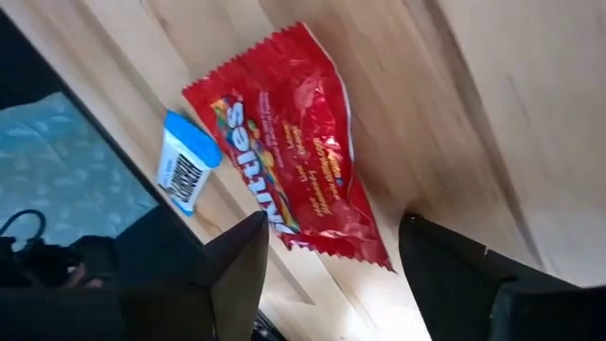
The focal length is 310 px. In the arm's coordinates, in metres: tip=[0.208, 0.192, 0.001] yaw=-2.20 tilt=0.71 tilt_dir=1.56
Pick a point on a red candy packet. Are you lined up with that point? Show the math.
Red candy packet: at (270, 103)
Spot straight below the gripper: (338, 223)
Gap right in the image ≈ -0.028 m
Gap up in the image ≈ 0.039 m
Image right, in the arm's axes = (cos(yaw), sin(yaw)) = (cos(-2.20), sin(-2.20)) = (-0.589, -0.808)
Image up, in the arm's axes = (-sin(yaw), cos(yaw)) = (0.808, -0.589)
Move = gap right × image right + gap up × image up = -0.028 × (-0.589, -0.808) + 0.039 × (0.808, -0.589) = (0.048, 0.000) m
New position = tip + move = (0.208, 0.192) + (0.048, 0.000) = (0.256, 0.192) m
Length of the move = √(0.048² + 0.000²) = 0.048 m
Lined up (within 0.02 m)? 0.048 ≥ 0.02, so no
